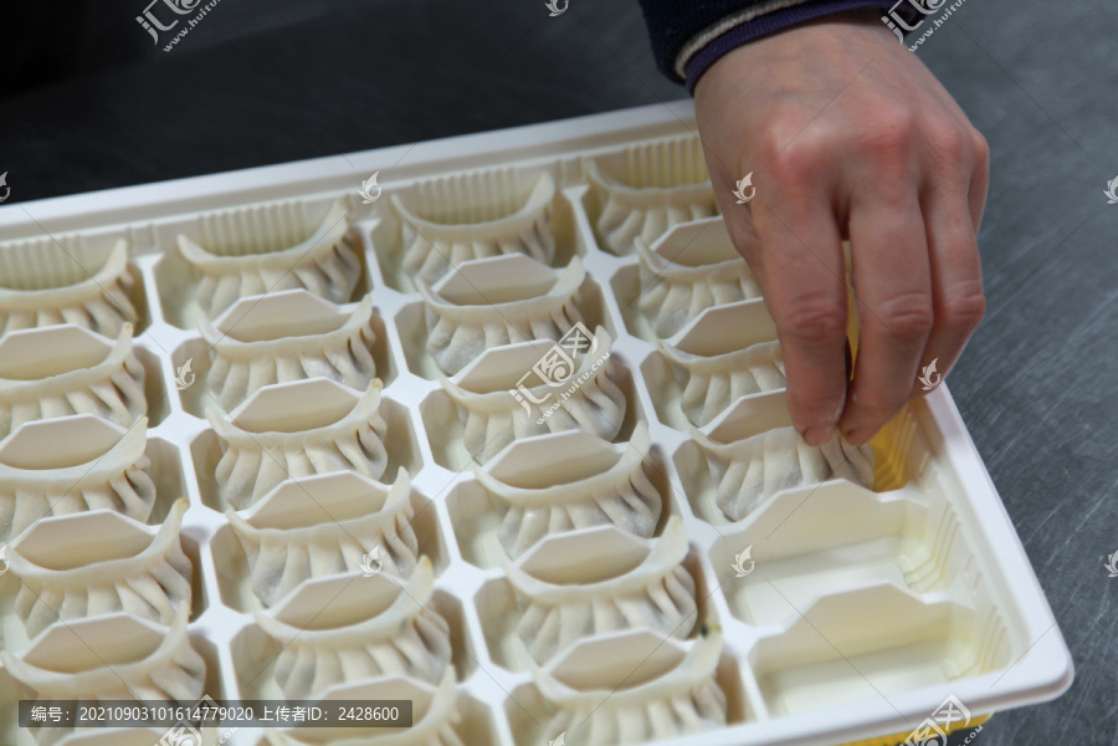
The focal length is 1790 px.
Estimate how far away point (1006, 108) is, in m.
0.766
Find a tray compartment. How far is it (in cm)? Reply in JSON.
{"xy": [260, 257], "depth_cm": 63.3}
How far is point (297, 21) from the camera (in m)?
0.785
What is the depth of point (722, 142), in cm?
57.8
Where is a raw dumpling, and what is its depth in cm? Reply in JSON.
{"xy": [326, 531], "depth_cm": 57.3}
